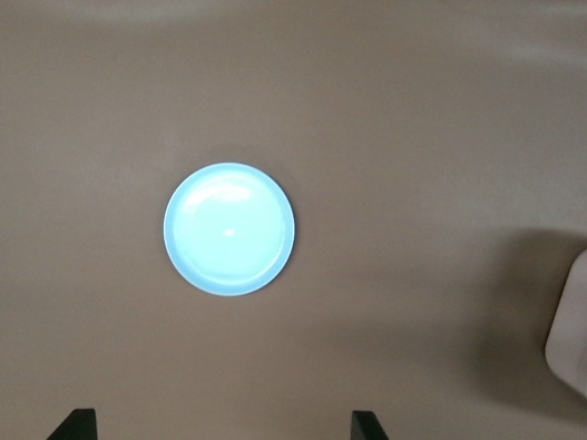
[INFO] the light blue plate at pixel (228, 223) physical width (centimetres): 18.5
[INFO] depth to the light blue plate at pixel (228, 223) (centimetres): 61.4
